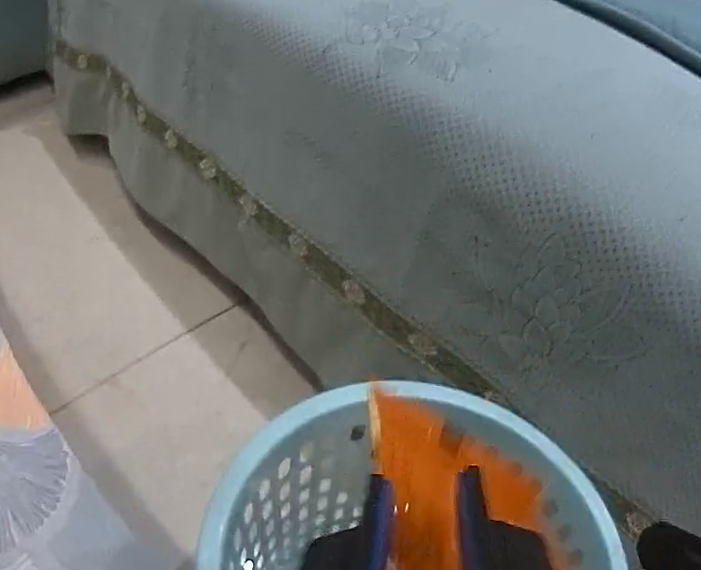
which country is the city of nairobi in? kenya
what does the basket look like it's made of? it looks like it's made of plastic.
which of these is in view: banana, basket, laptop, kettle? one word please basket
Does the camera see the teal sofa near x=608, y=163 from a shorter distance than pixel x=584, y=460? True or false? true
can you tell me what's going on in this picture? a gripper is holding something orange in a round basket with holes in its sides, next to furniture draped in a flower-patterned cover on a tiled floor.
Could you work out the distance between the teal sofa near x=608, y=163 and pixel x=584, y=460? 23.8cm
